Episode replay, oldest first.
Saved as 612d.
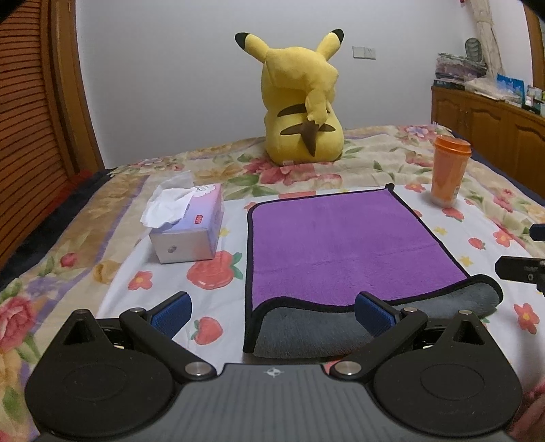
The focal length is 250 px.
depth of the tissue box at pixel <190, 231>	13 inches
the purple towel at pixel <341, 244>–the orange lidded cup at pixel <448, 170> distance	10 inches
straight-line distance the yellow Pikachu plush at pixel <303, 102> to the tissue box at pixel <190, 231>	19 inches
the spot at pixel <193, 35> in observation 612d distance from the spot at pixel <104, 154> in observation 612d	42 inches
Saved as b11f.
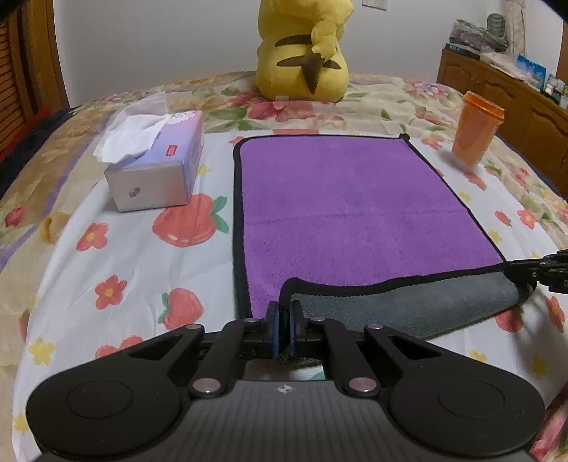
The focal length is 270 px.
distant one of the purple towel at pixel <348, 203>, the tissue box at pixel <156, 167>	the purple towel
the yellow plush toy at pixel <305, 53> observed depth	19 inches
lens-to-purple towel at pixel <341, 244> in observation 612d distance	14 inches
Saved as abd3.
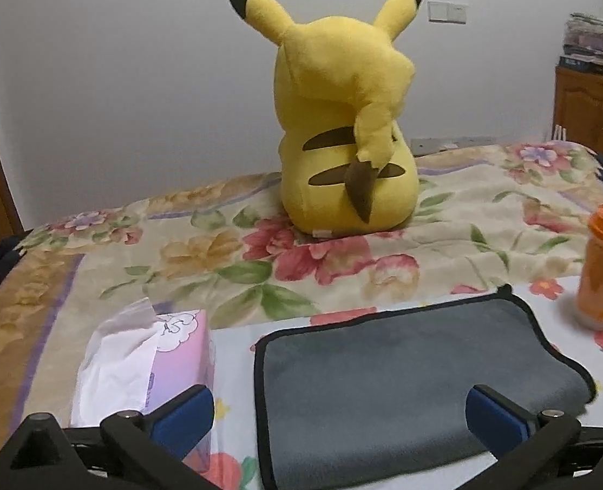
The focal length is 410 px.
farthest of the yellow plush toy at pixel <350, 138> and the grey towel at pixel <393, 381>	the yellow plush toy
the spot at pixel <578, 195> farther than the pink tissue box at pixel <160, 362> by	17 inches
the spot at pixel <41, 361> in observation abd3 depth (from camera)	17 inches
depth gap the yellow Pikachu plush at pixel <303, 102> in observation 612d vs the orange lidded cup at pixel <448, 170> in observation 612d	9 inches
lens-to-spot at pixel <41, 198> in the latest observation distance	61 inches
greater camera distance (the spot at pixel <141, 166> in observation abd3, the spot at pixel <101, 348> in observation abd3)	the spot at pixel <141, 166> in observation abd3
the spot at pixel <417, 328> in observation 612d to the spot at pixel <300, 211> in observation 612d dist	15 inches
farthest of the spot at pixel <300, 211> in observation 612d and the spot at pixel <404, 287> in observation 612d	the spot at pixel <300, 211> in observation 612d
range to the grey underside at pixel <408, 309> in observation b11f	7 inches
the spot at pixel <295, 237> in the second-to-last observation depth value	9 inches
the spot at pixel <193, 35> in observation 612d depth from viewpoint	46 inches
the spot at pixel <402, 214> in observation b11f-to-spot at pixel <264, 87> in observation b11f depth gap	11 inches
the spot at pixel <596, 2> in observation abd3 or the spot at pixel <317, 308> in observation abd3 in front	the spot at pixel <317, 308> in observation abd3
